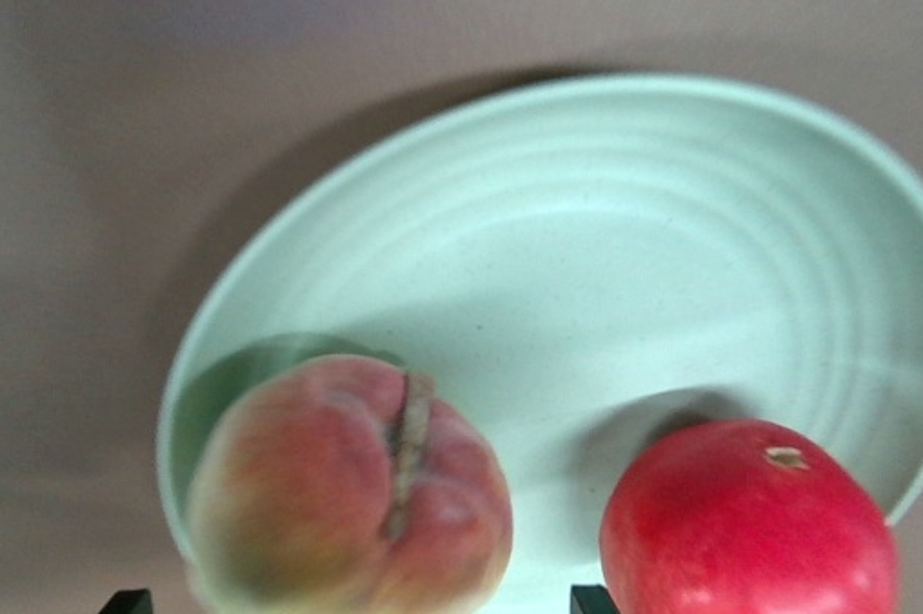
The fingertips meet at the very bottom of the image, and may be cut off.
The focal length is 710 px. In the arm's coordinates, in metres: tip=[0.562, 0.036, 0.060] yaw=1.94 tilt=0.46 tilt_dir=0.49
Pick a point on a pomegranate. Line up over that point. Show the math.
Pomegranate: at (745, 564)
Going straight down, the gripper lands at: (363, 600)
Error right in the image: about 0.094 m
Error up in the image: about -0.001 m
Image right, in the arm's axes = (cos(yaw), sin(yaw)) = (cos(1.94), sin(1.94)) = (-0.361, 0.933)
Image up, in the arm's axes = (-sin(yaw), cos(yaw)) = (-0.933, -0.361)
Move = error right * image right + error up * image up = 0.094 * (-0.361, 0.933) + (-0.001) * (-0.933, -0.361) = (-0.033, 0.088) m
Goal = tip + move = (0.562, 0.036) + (-0.033, 0.088) = (0.529, 0.124) m
Length of the move = sqrt((-0.033)^2 + 0.088^2) = 0.094 m
Lined up to begin with (within 0.02 m)? 0.094 >= 0.02, so no
